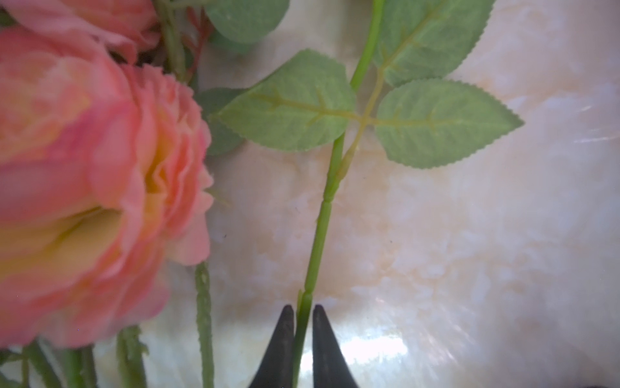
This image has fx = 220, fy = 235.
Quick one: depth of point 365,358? It's roughly 10.8 centimeters from the lens.
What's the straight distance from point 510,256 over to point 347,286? Looks like 7.9 centimeters.
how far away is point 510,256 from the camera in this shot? Maybe 10.4 centimeters.
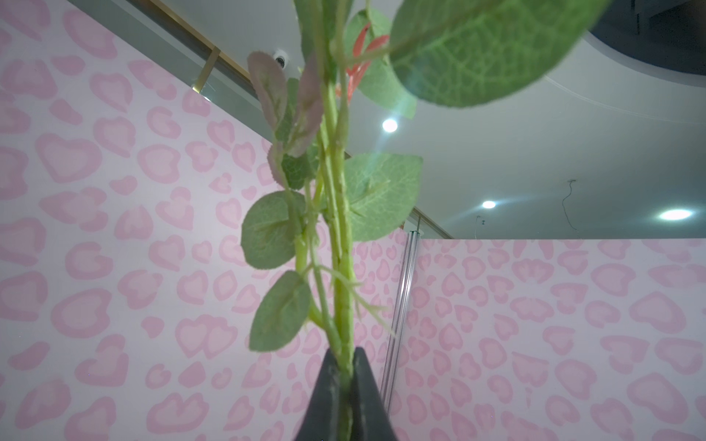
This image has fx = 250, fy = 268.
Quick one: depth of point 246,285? It's roughly 57.2 centimeters from the lens.
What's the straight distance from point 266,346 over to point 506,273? Looks like 82.5 centimeters.
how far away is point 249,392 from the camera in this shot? Maybe 55.6 centimeters.
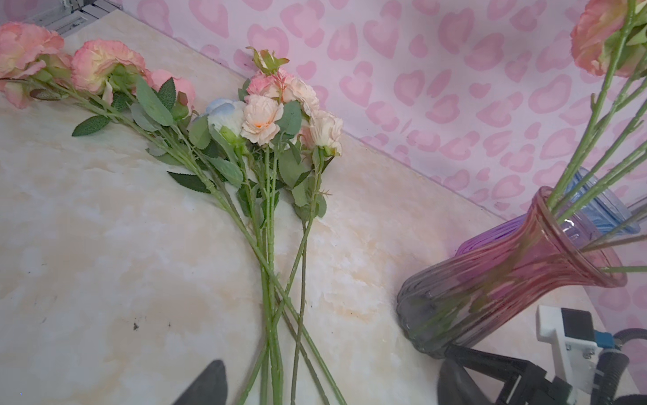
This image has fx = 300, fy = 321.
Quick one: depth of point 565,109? It's roughly 57.2 centimeters from the lens.
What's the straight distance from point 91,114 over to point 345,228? Looks like 33.9 centimeters.
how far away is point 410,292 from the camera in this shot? Maybe 37.7 centimeters.
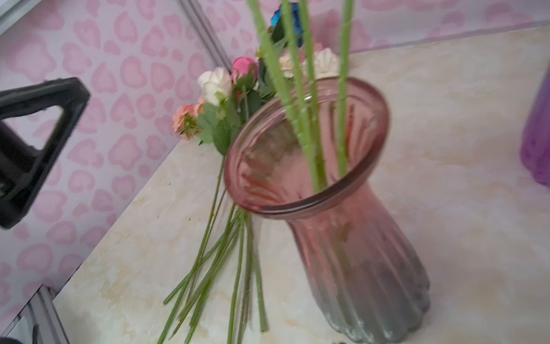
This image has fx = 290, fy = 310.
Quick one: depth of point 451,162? It's roughly 37.7 centimeters from the lens.
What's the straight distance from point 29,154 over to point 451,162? Looks like 41.7 centimeters.
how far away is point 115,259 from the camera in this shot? Maybe 54.1 centimeters.
